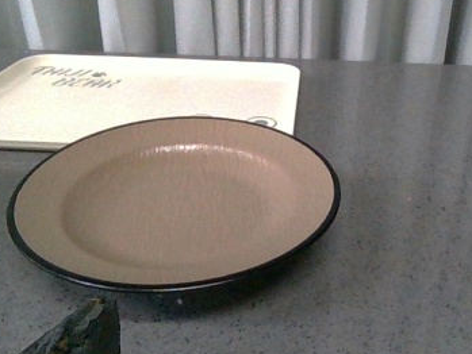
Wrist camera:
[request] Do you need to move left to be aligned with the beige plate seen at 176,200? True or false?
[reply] true
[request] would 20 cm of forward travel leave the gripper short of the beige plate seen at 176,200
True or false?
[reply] true
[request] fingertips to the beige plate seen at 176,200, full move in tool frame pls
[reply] 8.9 cm to the left, 13.8 cm down and 26.9 cm forward
